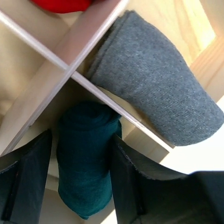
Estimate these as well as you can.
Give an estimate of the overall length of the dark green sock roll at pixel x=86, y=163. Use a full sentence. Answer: The physical length of the dark green sock roll at pixel x=86, y=163 comes to roughly 0.091 m.
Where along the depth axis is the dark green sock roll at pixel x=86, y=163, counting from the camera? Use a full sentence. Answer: The range from the camera to the dark green sock roll at pixel x=86, y=163 is 0.123 m.
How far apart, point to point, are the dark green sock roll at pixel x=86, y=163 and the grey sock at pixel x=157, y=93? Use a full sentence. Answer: The vector from the dark green sock roll at pixel x=86, y=163 to the grey sock at pixel x=157, y=93 has a length of 0.067 m.
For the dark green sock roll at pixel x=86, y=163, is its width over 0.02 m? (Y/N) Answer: Y
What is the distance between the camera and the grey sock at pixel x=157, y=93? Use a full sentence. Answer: From where the picture was taken, the grey sock at pixel x=157, y=93 is about 0.121 m away.
